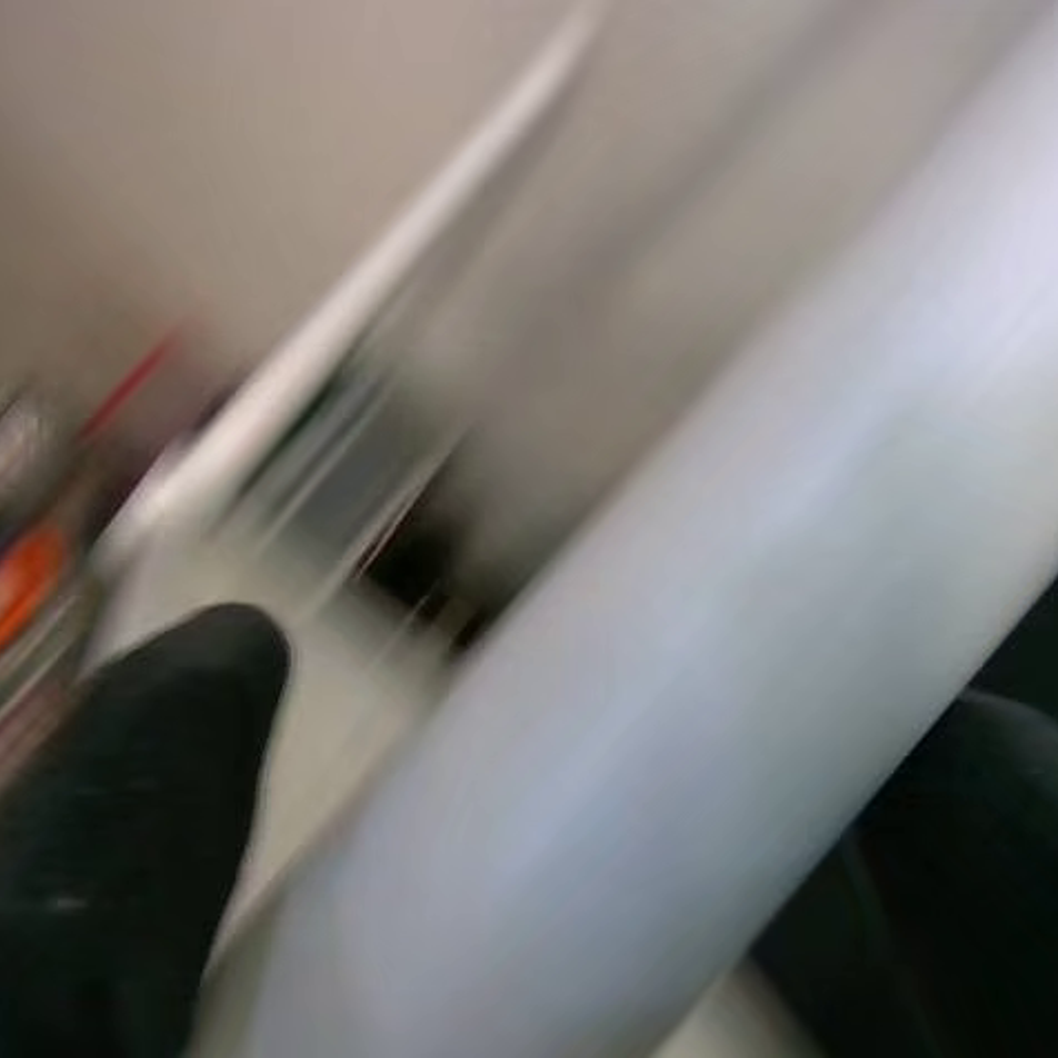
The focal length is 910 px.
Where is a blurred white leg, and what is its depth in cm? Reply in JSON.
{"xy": [774, 594], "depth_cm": 7.0}
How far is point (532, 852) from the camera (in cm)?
7.2
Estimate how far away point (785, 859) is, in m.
0.073
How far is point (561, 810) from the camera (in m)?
0.072
